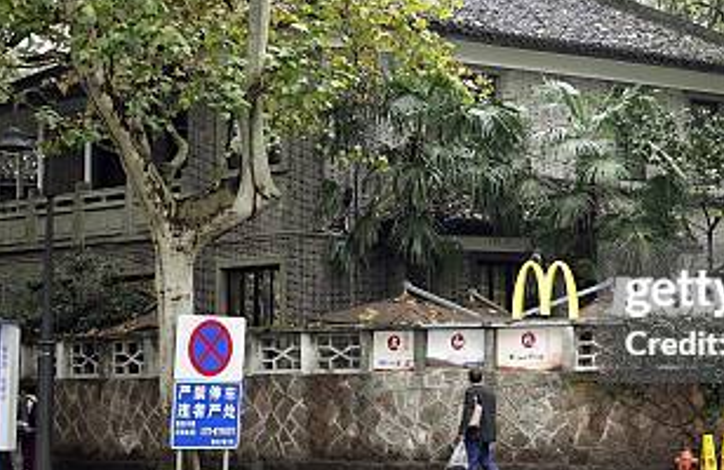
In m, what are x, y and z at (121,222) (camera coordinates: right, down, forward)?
(-4.99, -0.28, 36.33)

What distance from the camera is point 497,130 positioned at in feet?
97.8

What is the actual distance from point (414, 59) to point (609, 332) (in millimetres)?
4796

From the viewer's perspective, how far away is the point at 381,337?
993 inches

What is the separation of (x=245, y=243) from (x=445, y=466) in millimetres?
10013

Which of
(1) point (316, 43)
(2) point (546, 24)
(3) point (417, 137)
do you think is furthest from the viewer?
(2) point (546, 24)

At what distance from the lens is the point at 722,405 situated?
24307mm

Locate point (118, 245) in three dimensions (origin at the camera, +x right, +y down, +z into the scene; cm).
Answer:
(-503, 21, 3633)

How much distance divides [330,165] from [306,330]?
19.7 ft

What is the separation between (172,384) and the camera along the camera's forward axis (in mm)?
23706

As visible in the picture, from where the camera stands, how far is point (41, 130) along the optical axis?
3417 cm

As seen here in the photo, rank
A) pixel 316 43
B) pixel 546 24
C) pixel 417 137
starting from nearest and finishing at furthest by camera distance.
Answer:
pixel 316 43, pixel 417 137, pixel 546 24

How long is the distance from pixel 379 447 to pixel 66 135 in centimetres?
635

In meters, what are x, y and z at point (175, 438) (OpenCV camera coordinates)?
(-2.49, 2.71, 23.47)

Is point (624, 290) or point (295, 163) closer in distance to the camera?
point (624, 290)

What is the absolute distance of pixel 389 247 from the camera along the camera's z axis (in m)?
30.7

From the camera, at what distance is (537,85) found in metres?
33.2

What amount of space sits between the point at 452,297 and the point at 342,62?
8.26 metres

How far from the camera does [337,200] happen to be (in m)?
30.9

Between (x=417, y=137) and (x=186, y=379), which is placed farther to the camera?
(x=417, y=137)

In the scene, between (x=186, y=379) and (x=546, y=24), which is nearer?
(x=186, y=379)

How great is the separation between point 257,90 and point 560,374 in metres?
5.86

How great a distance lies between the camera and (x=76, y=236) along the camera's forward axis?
3707cm
